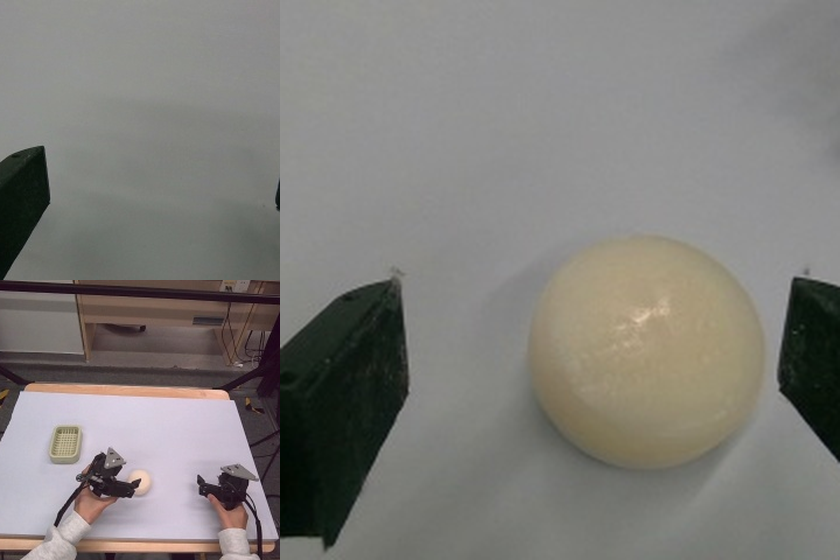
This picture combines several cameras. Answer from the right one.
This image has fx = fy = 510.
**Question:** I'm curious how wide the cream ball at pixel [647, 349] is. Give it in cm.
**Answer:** 6.4 centimeters

